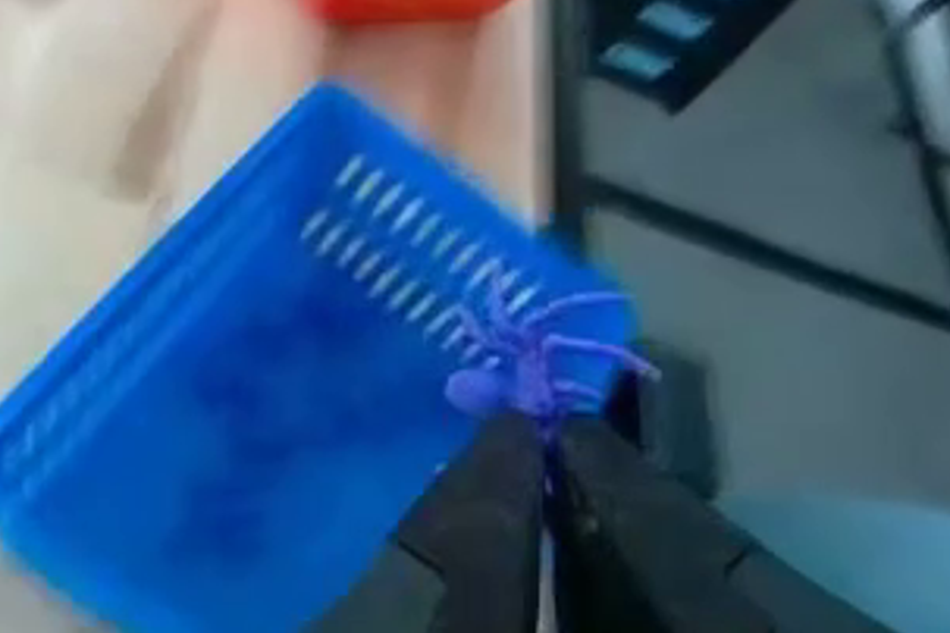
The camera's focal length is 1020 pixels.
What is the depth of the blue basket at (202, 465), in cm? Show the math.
Actual size ≈ 14.8 cm
Edge pixels: (81, 602), (454, 171)
Apparent size = √((454 - 81)² + (602 - 171)²) = 570 px
Distance from the camera = focal length × actual size / apparent size = 1020 × 14.8 / 570 = 26.5 cm
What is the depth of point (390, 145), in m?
0.289
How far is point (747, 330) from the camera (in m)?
1.681
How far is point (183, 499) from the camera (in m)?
0.268
